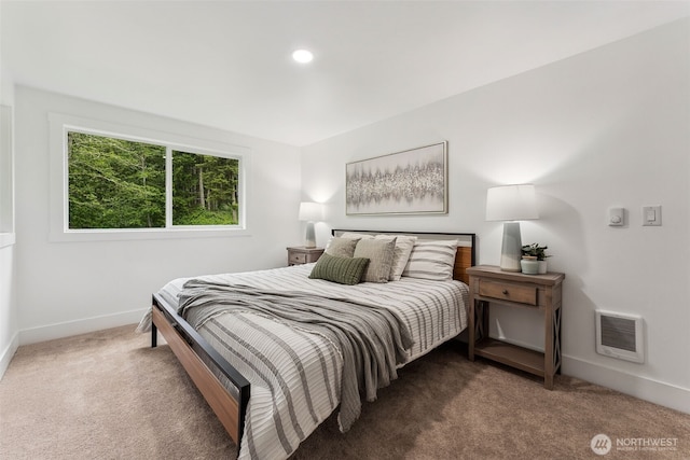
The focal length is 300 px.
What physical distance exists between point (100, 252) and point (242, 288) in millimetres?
2024

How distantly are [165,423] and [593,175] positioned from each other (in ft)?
10.5

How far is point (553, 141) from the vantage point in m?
2.36

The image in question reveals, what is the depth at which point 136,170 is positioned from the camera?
3.52m

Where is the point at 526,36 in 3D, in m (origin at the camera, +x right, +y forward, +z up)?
(1.21, 2.02, 1.29)

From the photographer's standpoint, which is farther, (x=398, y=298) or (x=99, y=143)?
(x=99, y=143)

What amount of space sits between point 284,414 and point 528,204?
6.93 ft

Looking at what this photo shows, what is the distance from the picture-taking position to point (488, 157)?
9.00 feet

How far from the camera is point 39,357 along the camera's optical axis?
2.52 metres

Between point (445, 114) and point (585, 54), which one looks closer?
point (585, 54)

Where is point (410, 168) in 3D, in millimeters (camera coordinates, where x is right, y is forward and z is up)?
(717, 3328, 675)

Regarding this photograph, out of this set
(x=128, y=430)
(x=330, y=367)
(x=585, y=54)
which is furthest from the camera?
(x=585, y=54)

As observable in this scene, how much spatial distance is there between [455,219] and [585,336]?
1356 mm

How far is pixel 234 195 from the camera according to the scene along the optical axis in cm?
430

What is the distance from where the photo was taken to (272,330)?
58.9 inches

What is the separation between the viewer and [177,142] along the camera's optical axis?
366 cm

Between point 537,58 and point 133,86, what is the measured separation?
340cm

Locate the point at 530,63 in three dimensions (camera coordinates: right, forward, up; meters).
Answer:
(1.45, 2.35, 1.30)

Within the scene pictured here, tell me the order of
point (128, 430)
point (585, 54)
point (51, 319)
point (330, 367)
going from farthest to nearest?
point (51, 319), point (585, 54), point (128, 430), point (330, 367)

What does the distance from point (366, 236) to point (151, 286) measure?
8.28 ft

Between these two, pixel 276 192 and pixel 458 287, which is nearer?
pixel 458 287

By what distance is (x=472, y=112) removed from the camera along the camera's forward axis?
9.28 feet

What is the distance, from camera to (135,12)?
1.80m
